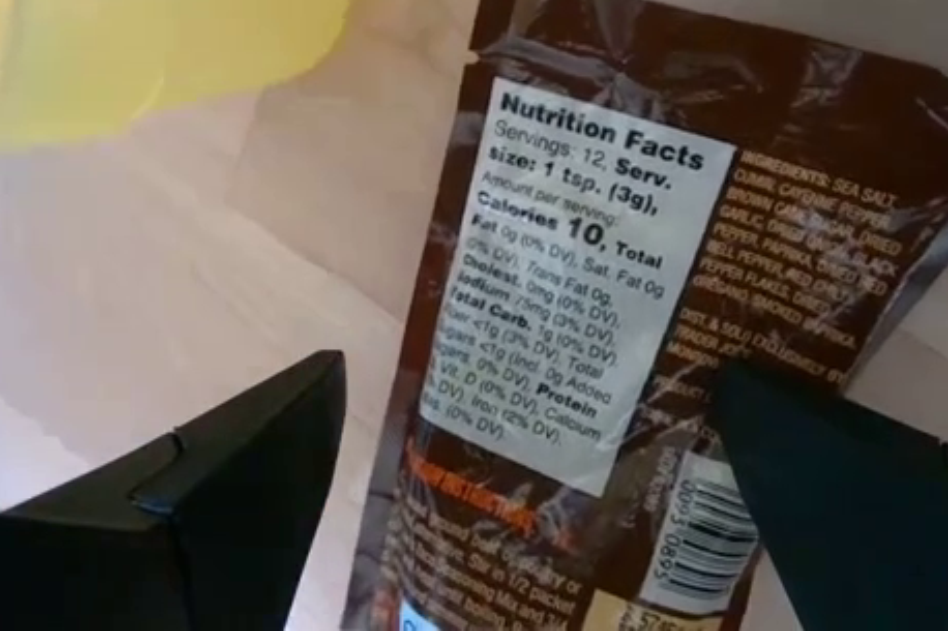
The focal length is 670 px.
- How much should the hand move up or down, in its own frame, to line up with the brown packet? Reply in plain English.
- Approximately 3.2 centimetres up.
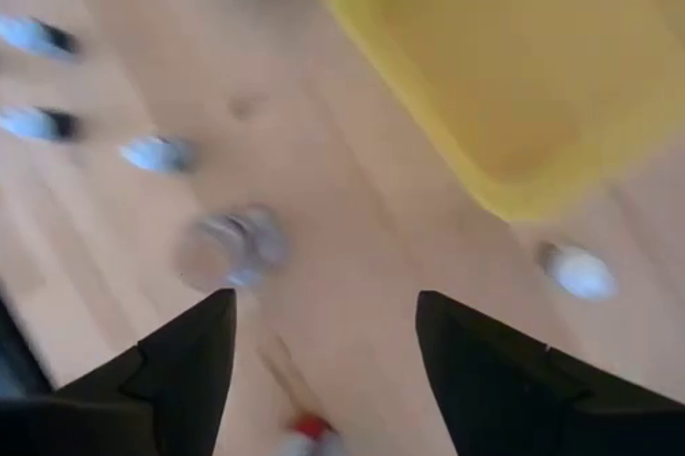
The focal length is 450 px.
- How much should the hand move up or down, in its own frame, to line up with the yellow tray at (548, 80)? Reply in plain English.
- Approximately 5.1 centimetres up.
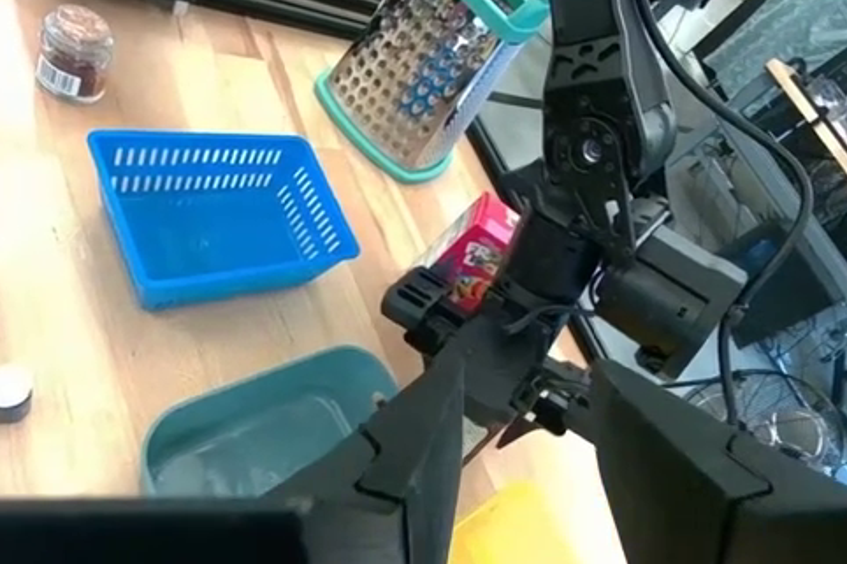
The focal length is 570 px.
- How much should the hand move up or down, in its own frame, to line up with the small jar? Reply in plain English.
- Approximately 7.7 centimetres up.
